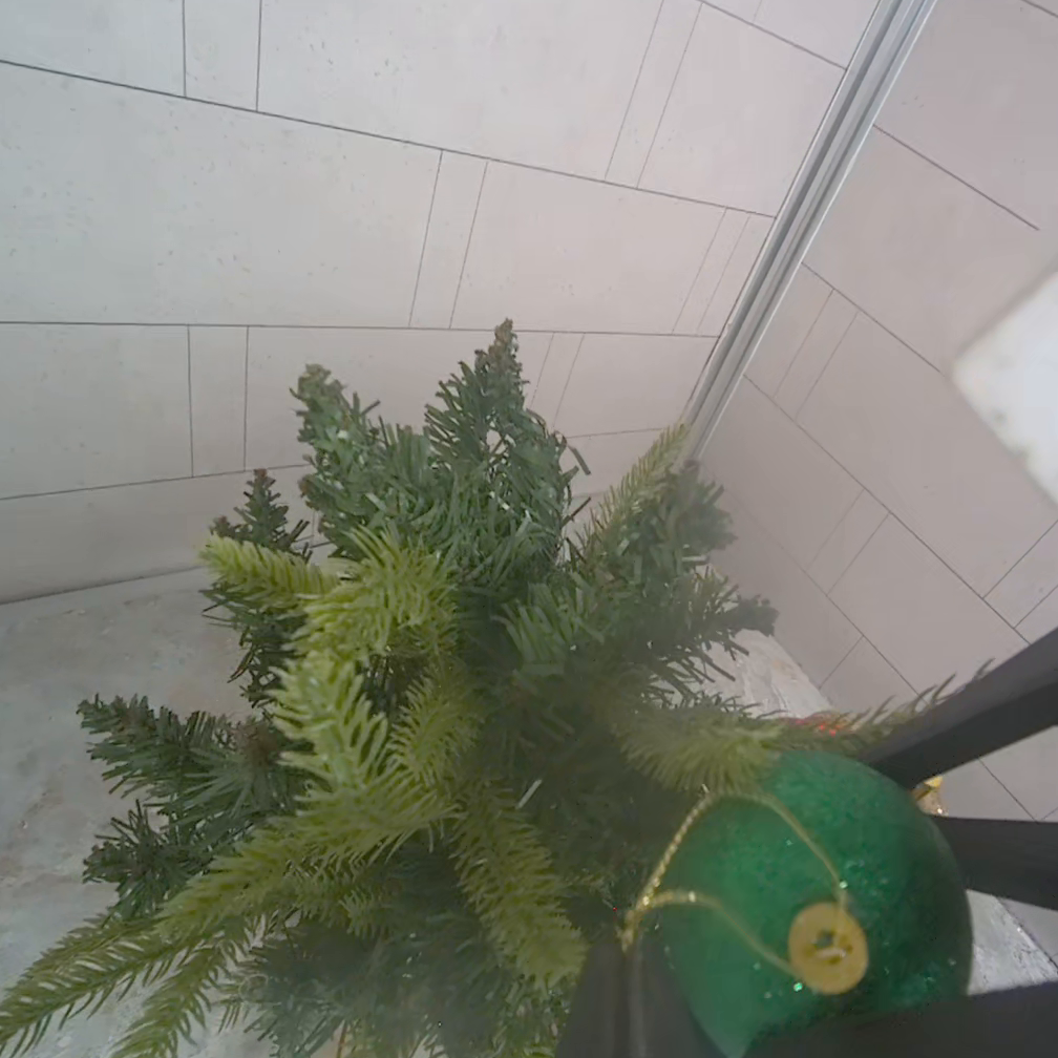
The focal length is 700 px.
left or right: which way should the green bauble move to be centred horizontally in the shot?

Left

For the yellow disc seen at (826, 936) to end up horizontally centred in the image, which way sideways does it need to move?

Left

